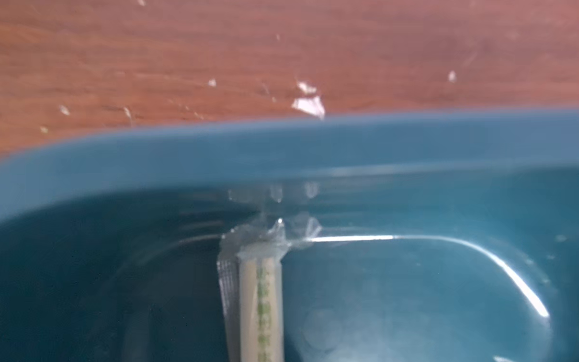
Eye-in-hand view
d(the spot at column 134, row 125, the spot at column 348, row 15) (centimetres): 6.8
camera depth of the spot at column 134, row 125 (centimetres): 8.9
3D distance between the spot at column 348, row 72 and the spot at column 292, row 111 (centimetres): 1.9
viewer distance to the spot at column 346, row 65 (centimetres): 10.0
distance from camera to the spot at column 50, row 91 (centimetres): 8.5
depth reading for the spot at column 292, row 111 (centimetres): 9.7
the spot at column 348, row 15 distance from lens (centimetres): 10.0
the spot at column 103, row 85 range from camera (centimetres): 8.7
